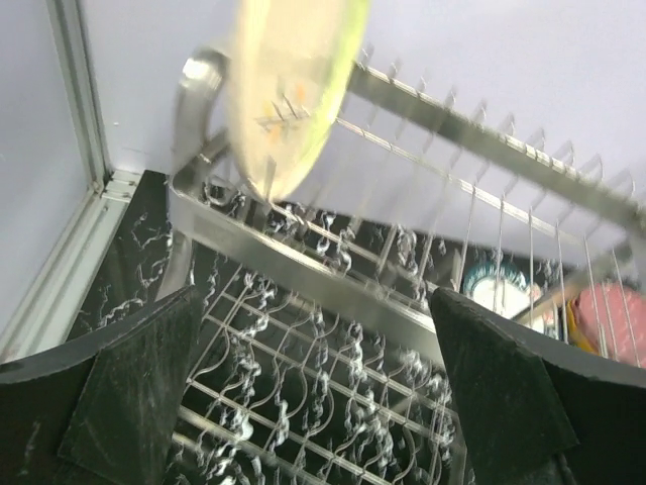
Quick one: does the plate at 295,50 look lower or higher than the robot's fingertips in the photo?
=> higher
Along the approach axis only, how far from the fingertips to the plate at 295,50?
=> 15.8 cm
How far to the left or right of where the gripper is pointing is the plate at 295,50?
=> left: 1.7 cm
